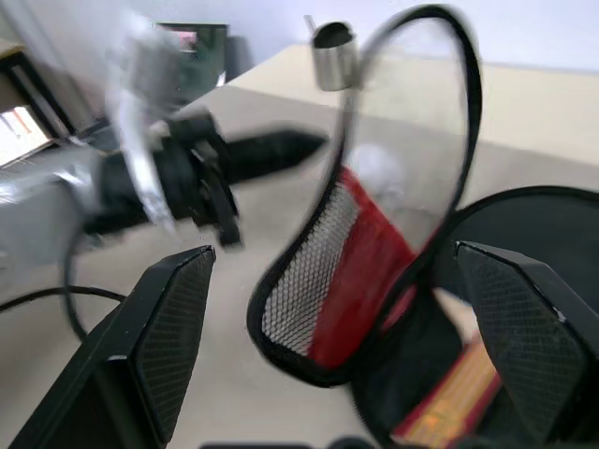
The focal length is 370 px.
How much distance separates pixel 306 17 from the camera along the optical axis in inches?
27.72

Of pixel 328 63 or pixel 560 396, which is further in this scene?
pixel 328 63

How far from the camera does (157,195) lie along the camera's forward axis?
8.88 inches

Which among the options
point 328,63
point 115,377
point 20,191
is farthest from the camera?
point 328,63

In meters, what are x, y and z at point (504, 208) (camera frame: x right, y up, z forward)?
(0.182, 0.014, 0.318)

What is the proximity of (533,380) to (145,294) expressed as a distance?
0.256ft

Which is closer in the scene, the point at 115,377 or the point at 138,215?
the point at 115,377

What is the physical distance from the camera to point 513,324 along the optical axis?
0.258 ft

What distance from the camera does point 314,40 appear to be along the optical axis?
0.551 m

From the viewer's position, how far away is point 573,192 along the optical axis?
31.5cm

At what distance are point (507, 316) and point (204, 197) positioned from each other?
0.194 meters

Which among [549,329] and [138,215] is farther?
[138,215]

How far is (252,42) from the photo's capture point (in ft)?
2.783

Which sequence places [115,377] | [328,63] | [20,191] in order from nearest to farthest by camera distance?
[115,377] → [20,191] → [328,63]

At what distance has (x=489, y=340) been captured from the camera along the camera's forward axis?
0.089 m

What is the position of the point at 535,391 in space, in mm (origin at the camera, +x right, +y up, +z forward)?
(47, -33, 71)

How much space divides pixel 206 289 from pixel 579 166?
0.383m

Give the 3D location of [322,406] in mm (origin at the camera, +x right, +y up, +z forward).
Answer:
(18, -122, 245)

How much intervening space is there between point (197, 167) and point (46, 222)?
96 millimetres

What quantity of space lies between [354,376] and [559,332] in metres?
0.204

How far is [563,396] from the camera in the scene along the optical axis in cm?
6.3

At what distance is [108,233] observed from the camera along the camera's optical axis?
25.0cm

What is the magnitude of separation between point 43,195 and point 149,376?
199 millimetres
